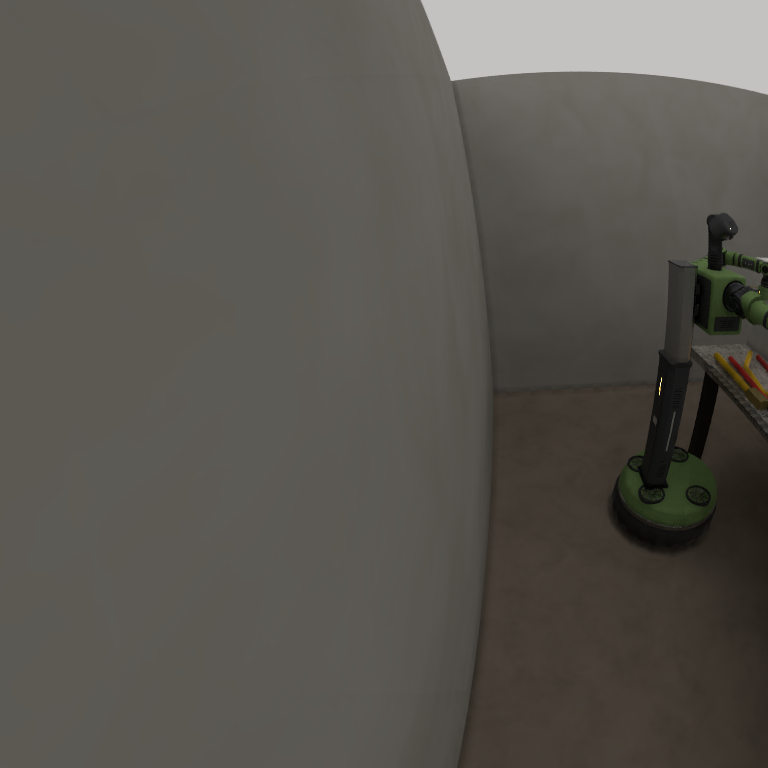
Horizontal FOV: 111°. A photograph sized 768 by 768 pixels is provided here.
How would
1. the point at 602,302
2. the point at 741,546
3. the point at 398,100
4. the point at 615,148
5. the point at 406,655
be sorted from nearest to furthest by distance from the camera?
the point at 406,655 < the point at 398,100 < the point at 741,546 < the point at 615,148 < the point at 602,302

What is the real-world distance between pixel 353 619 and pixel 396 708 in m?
0.176

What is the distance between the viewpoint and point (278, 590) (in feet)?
0.467

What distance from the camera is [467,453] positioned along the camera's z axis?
88.1cm

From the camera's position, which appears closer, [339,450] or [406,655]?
[339,450]

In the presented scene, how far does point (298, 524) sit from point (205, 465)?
2.57 inches

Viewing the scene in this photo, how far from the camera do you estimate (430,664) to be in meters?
0.429

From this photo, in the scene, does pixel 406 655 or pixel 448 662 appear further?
pixel 448 662

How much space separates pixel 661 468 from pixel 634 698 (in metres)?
1.005

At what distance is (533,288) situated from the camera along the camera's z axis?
8.741 ft

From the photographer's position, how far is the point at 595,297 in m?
2.563

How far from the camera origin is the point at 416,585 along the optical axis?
1.201 feet

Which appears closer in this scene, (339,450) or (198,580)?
(198,580)

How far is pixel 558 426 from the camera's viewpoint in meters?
2.528

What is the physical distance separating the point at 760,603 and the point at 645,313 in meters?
2.165

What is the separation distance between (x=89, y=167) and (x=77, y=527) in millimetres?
87

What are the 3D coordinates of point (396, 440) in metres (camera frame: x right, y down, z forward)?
(0.010, 0.046, 0.320)

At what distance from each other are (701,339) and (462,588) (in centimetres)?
300.2

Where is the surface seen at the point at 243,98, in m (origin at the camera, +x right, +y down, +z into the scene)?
(-0.058, -0.119, 0.127)

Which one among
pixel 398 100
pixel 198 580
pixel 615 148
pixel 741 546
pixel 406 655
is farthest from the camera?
pixel 615 148

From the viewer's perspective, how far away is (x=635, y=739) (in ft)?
2.458

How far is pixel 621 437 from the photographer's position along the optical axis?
2.254m

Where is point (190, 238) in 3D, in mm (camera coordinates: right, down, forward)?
(-61, -46, 108)
